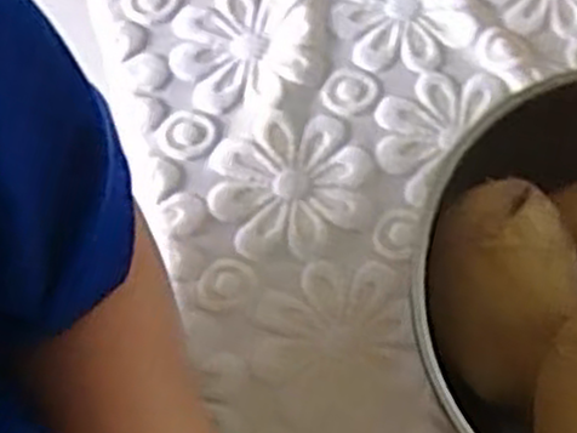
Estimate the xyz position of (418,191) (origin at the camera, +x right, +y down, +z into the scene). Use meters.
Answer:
(0.075, -0.014, 0.523)

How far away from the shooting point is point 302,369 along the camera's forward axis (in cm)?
47.7

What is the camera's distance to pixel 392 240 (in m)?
0.507

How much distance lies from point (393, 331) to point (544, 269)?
0.104m

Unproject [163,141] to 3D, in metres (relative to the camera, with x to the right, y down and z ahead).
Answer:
(-0.071, -0.042, 0.542)

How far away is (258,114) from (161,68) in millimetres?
66

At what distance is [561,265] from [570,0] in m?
0.234

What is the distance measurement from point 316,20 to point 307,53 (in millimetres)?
27

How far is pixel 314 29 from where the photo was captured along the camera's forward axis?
0.570 m

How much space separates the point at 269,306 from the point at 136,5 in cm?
21.2

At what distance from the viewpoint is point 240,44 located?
1.868ft

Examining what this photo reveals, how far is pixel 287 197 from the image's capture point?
1.715ft

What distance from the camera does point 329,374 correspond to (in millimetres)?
474

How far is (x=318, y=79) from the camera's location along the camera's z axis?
552mm

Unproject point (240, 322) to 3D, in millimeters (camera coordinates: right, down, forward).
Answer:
(-25, 57, 492)

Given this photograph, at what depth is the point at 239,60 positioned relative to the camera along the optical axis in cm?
56.3

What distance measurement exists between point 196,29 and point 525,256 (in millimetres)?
266

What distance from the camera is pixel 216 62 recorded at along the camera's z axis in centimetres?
56.2
